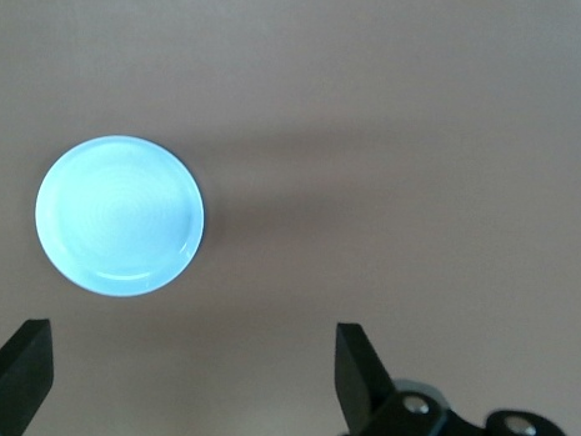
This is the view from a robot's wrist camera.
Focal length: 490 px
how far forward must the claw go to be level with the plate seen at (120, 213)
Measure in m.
roughly 0.385 m
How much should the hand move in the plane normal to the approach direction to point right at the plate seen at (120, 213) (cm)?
left 11.1 cm, then down 4.6 cm
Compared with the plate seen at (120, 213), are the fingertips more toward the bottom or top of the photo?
bottom
